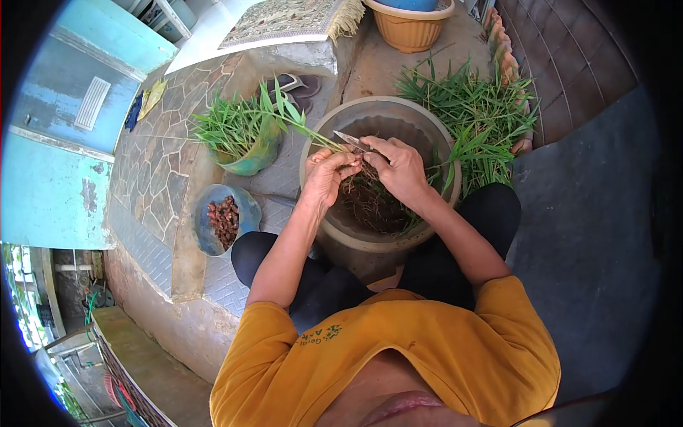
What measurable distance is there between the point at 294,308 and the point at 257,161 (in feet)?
1.498

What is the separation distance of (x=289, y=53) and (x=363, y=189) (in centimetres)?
57.2

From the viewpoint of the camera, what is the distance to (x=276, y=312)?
0.319 m

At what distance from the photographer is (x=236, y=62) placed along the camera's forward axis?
0.632 meters

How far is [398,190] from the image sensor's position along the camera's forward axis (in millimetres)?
326

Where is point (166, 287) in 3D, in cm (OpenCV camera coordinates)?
(-65.0, 30.4, 62.1)

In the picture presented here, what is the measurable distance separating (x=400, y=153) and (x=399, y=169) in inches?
0.98

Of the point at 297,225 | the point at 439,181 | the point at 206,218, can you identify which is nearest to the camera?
the point at 297,225

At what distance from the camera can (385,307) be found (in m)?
0.273

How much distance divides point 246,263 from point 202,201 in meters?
0.443

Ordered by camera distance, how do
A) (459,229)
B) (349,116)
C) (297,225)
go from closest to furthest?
(459,229), (297,225), (349,116)

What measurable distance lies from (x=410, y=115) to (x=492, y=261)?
1.360 feet

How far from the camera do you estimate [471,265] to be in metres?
0.293

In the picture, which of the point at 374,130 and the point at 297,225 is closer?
the point at 297,225

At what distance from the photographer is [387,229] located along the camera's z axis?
662 millimetres

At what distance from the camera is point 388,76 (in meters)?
0.787

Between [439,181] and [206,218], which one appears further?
[206,218]

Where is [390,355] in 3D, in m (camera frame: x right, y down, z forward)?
(0.063, 0.164, 0.199)

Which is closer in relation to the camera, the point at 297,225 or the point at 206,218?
the point at 297,225

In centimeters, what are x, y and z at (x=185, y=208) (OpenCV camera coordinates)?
(-52.3, -0.2, 64.0)

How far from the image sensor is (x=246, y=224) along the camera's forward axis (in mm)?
607

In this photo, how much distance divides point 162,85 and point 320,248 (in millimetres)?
1254

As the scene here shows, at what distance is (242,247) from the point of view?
0.395 m
